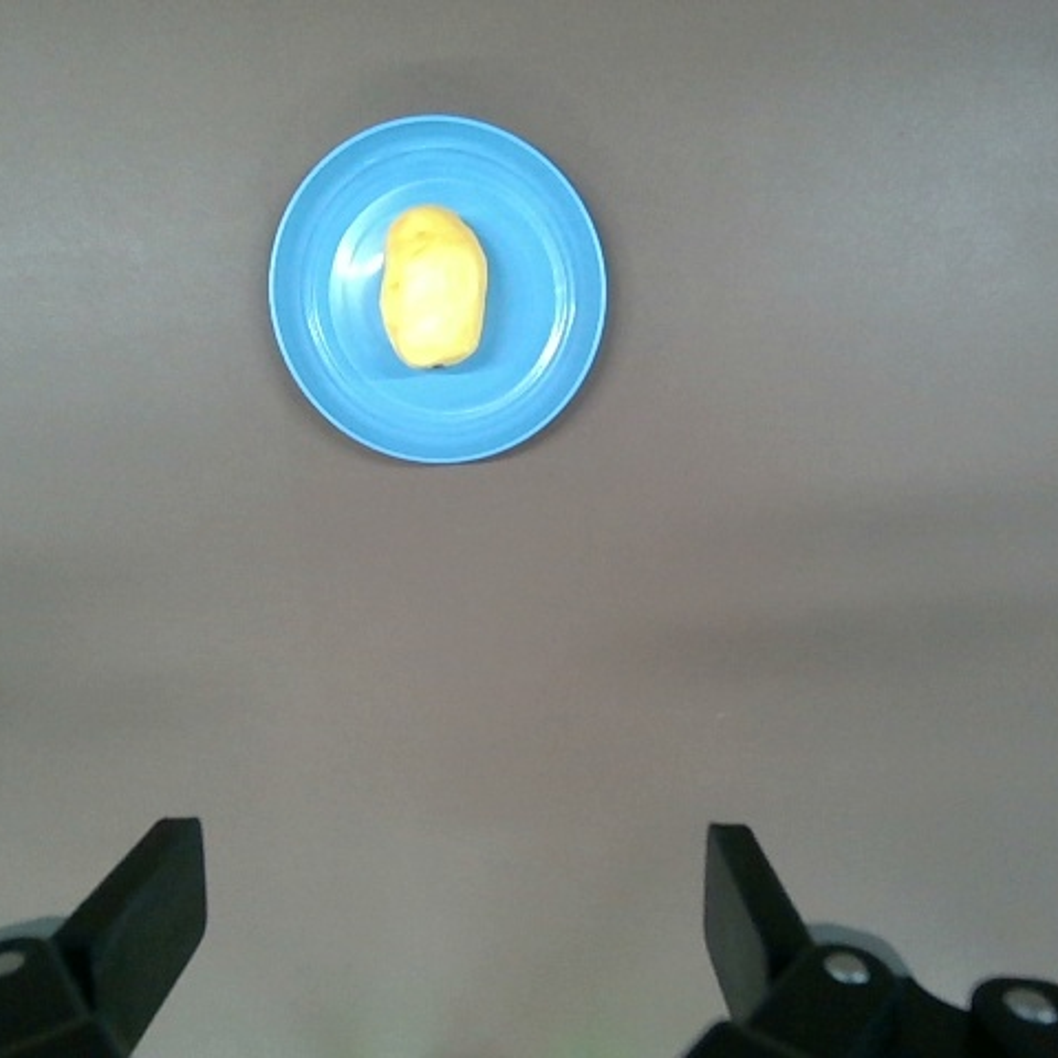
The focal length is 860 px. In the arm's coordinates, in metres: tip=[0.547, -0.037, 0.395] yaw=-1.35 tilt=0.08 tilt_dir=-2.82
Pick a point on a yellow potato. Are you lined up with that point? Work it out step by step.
Yellow potato: at (437, 270)
Where the gripper would land: (491, 508)
Error right in the image ≈ -0.026 m
Error up in the image ≈ 0.143 m
Image right, in the arm's axes = (cos(yaw), sin(yaw)) = (cos(-1.35), sin(-1.35)) = (0.219, -0.976)
Image up, in the arm's axes = (-sin(yaw), cos(yaw)) = (0.976, 0.219)
Move = error right × image right + error up × image up = -0.026 × (0.219, -0.976) + 0.143 × (0.976, 0.219) = (0.134, 0.057) m
Target = tip + move = (0.547, -0.037) + (0.134, 0.057) = (0.681, 0.020) m
Distance to move = √(0.134² + 0.057²) = 0.146 m
Lined up (within 0.02 m)? 0.146 ≥ 0.02, so no
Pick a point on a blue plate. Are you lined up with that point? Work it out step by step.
Blue plate: at (461, 413)
Where the gripper would land: (491, 508)
Error right in the image ≈ -0.017 m
Error up in the image ≈ 0.061 m
Image right, in the arm's axes = (cos(yaw), sin(yaw)) = (cos(-1.35), sin(-1.35)) = (0.219, -0.976)
Image up, in the arm's axes = (-sin(yaw), cos(yaw)) = (0.976, 0.219)
Move = error right × image right + error up × image up = -0.017 × (0.219, -0.976) + 0.061 × (0.976, 0.219) = (0.056, 0.030) m
Target = tip + move = (0.547, -0.037) + (0.056, 0.030) = (0.603, -0.007) m
Distance to move = √(0.056² + 0.030²) = 0.064 m
Lined up (within 0.02 m)? 0.064 ≥ 0.02, so no
